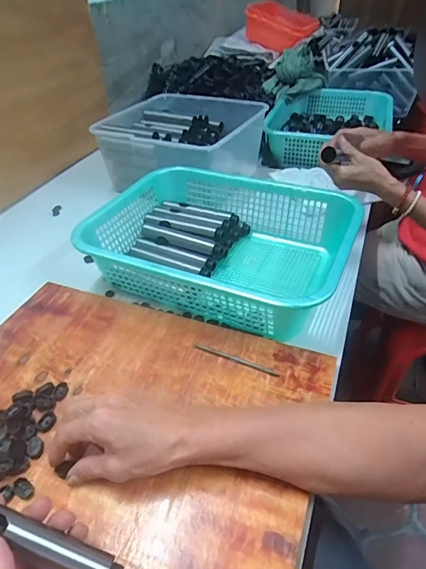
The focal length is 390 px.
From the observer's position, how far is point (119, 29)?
107.8cm

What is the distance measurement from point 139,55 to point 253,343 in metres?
1.066

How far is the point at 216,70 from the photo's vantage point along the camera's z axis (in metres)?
1.160

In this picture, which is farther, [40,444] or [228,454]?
[40,444]

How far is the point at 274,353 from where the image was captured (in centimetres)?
49.7

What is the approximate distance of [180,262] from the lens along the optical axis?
2.097 ft

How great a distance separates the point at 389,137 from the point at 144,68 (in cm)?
82.2

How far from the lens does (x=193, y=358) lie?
1.648 feet

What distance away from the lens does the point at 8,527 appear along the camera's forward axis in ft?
0.992

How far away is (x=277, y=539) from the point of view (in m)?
0.341

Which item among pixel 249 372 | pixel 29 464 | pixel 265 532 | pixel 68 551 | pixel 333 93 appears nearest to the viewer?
pixel 68 551

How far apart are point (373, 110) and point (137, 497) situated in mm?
1149

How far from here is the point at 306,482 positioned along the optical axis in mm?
351

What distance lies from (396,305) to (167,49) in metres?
1.114

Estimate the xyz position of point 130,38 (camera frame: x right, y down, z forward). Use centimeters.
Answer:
(-23.8, -71.4, 113.1)

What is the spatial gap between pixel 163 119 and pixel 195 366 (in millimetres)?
651

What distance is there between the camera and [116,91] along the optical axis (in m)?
1.163

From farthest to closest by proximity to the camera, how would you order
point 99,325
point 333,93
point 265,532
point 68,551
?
point 333,93
point 99,325
point 265,532
point 68,551

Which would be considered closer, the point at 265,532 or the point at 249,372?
the point at 265,532

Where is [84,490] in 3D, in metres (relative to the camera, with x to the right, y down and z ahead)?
(-0.125, 0.199, 0.378)

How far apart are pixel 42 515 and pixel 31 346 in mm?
258

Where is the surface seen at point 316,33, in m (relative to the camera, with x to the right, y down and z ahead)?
(0.411, -0.992, 1.546)

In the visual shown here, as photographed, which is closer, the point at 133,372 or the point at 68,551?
the point at 68,551
